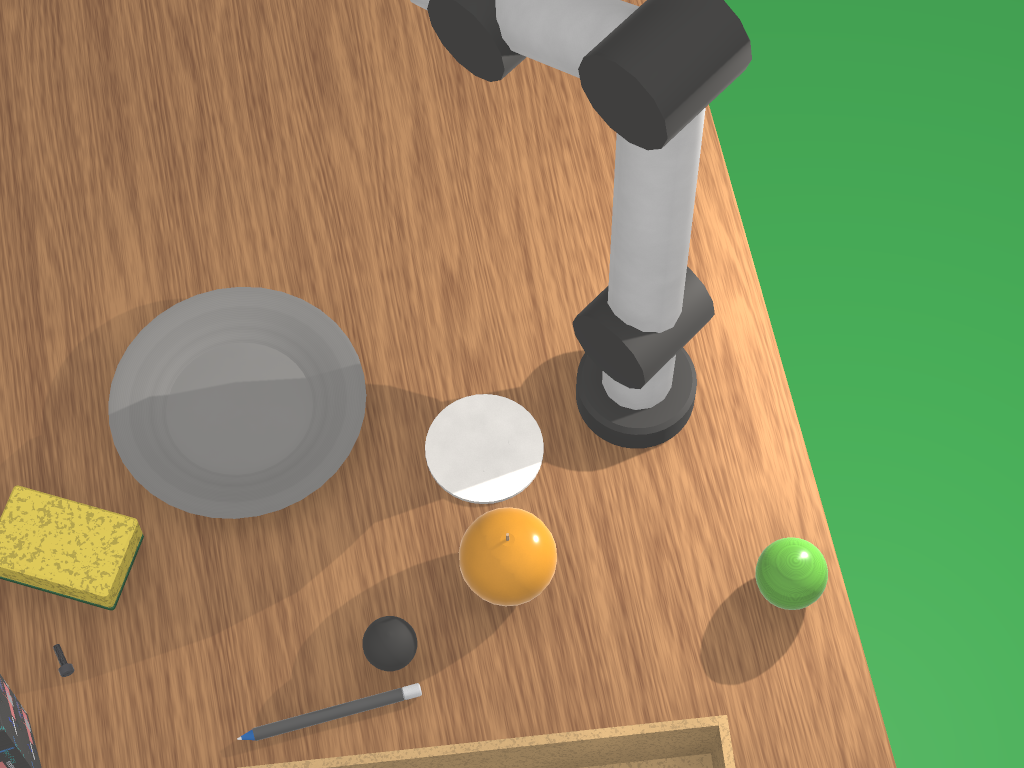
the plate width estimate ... 0.21 metres
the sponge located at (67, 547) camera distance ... 1.69 metres
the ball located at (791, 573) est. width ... 0.06 metres
